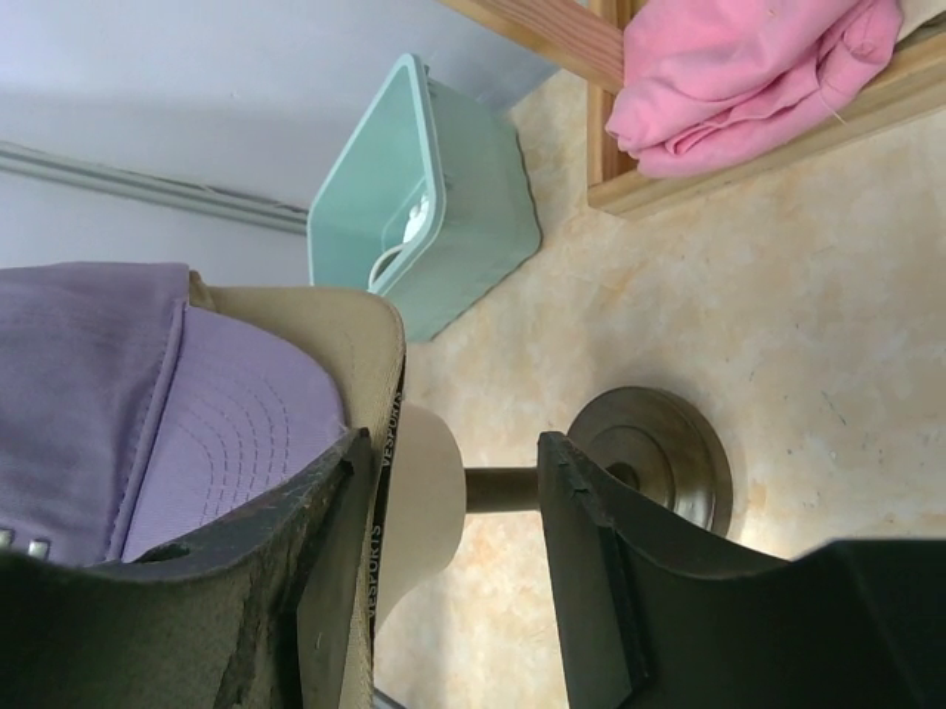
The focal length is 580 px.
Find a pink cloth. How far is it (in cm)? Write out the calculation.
Position in the image: (727, 77)
Opposite edges: (624, 88), (859, 88)
Size in pixels = 859 - 624 = 235 px
Actual size ≈ 14.8 cm
Distance from the camera = focal length · actual size / size in pixels = 580 · 14.8 / 235 = 36.5 cm
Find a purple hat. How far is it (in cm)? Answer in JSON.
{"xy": [152, 409], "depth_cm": 18.3}
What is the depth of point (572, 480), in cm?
10.6
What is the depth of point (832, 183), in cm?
36.3
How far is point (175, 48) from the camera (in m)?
0.62
